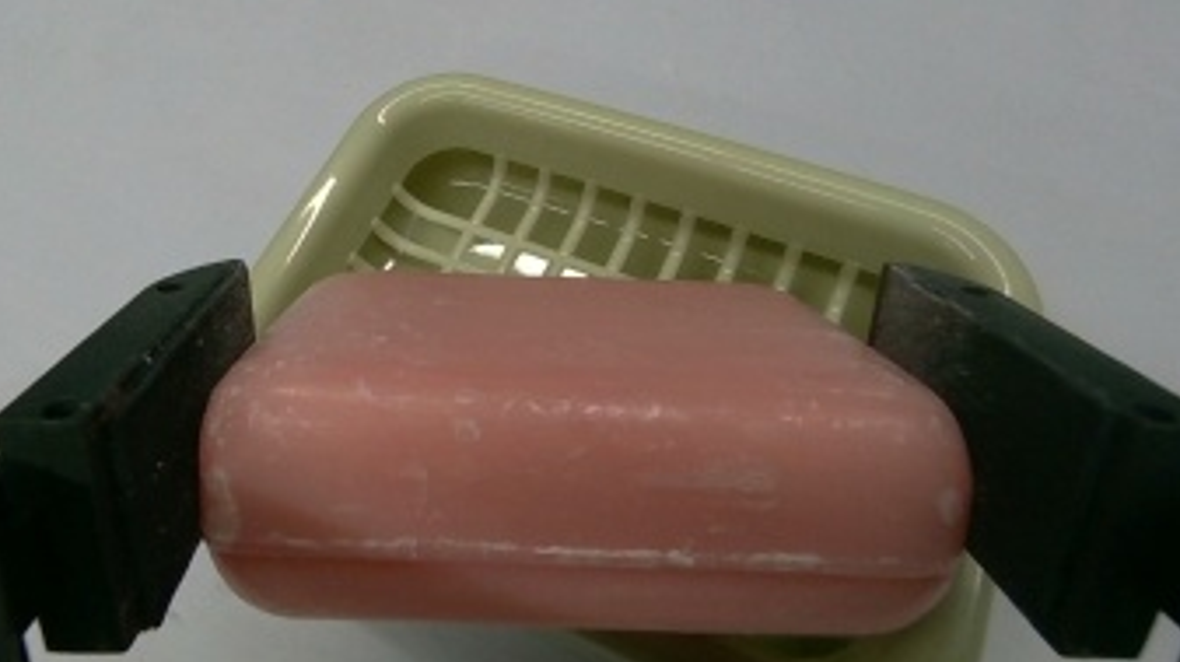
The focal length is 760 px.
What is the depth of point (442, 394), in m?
0.070
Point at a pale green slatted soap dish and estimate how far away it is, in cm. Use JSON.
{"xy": [488, 180], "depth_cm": 15.8}
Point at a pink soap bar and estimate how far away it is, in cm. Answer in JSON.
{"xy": [561, 453], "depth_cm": 6.8}
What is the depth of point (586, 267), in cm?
14.5
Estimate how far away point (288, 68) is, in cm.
20.8
